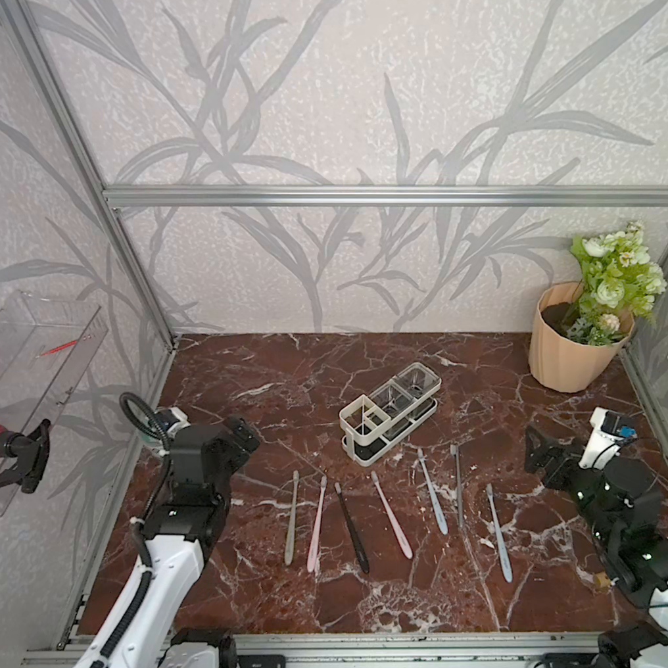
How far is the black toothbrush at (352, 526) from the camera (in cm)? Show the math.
Opposite edges: (336, 481), (368, 572)
Actual size ≈ 18.1 cm
Size in pixels = sqrt((368 - 336)^2 + (572 - 481)^2) = 96 px
Focal length ≈ 480 px
Distance = focal length * actual size / size in pixels = 480 * 18.1 / 96 = 90.5 cm
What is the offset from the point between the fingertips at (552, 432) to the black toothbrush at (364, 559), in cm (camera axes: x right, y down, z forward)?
-31.3, 23.6, 7.1
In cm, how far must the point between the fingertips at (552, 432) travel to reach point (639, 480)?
21.6
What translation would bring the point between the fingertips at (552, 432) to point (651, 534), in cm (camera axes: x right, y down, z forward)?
5.9, 10.9, -18.4
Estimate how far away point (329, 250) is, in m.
1.084
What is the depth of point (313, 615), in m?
0.816
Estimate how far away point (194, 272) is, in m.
1.125
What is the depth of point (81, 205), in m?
0.925
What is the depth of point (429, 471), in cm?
98.9
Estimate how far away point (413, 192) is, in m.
0.975
